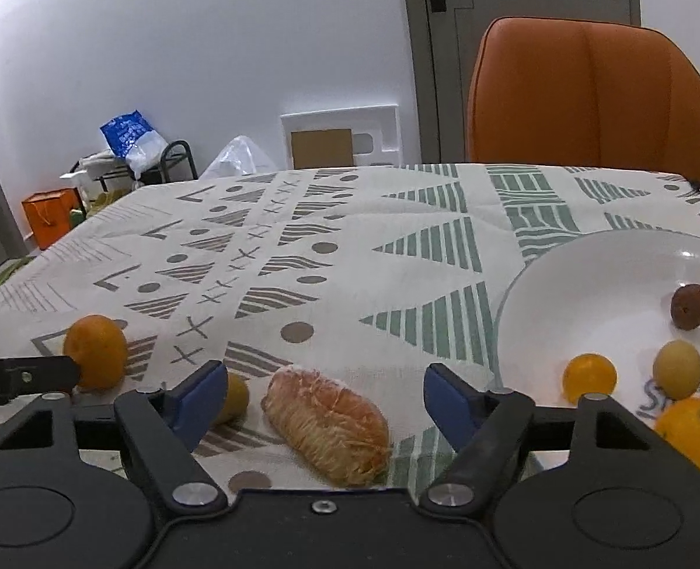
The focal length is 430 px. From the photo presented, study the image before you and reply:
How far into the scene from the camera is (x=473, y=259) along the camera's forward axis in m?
0.282

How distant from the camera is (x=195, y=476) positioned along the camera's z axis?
0.198ft

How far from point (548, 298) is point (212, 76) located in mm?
1767

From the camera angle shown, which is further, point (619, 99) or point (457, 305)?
point (619, 99)

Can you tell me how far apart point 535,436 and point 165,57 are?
197.7cm

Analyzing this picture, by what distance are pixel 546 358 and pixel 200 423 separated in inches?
5.85

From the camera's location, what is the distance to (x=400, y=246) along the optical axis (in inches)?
12.02

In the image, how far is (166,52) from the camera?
1.555 meters

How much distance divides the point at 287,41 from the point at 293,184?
132.5 cm

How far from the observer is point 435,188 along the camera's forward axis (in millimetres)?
385

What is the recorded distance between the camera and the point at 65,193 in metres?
1.927

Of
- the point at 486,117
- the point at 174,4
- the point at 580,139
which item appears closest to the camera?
the point at 486,117

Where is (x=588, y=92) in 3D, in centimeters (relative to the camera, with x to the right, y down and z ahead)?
(39.0, -30.1, 57.5)

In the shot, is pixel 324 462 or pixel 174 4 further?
pixel 174 4

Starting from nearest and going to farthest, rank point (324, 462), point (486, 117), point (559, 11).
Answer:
point (324, 462) → point (486, 117) → point (559, 11)

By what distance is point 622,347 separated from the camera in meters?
0.193

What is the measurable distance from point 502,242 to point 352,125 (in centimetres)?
141.8

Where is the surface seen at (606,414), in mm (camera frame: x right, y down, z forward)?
(54, 28, 78)

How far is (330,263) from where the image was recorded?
11.72 inches

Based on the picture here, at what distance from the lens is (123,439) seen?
0.076 metres

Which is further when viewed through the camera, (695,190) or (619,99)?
(619,99)

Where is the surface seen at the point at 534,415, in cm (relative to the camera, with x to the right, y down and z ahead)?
(4.0, 2.8, 8.5)

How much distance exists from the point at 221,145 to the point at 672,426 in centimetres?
188.9
